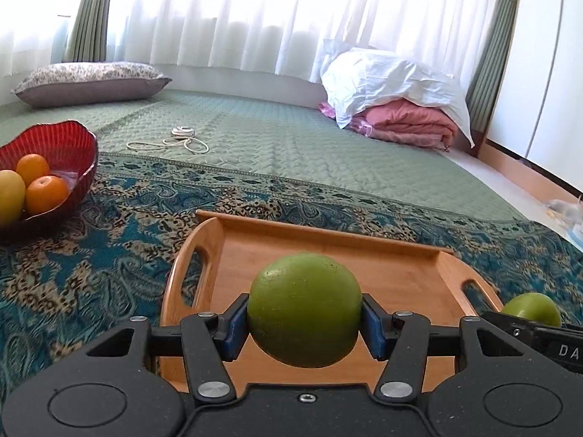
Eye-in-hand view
From this vantage point, how far off is the green apple at (305,310)? Tell me briefly.
That's 0.116 m.
is the green apple at (305,310) over 0.07 m wide
no
Does the patterned blue cloth at (79,262) or the wooden tray at (392,270) sit farther from the camera? Tell me briefly.
The more distant is the wooden tray.
Let me check the distance from the green apple at (305,310) to the red bowl at (65,153). Tell me briefly.
Straight line: 0.477 m.
What's the camera's distance to the pillow at (92,82)? Tell me briefly.
I'd say 0.886 m.
